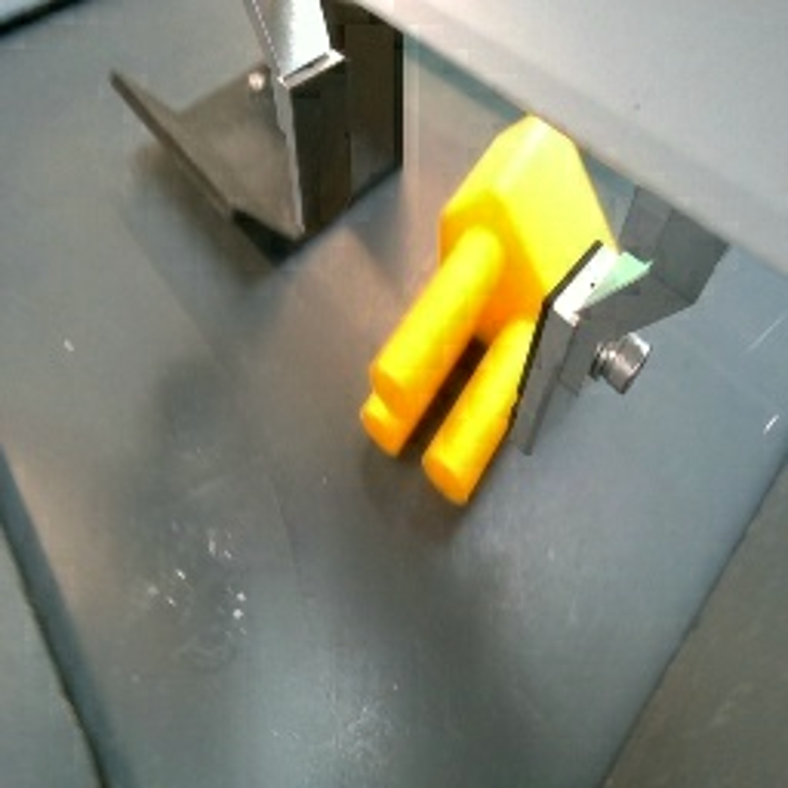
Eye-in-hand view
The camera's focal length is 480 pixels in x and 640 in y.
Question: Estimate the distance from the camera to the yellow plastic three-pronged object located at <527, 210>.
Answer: 167 mm

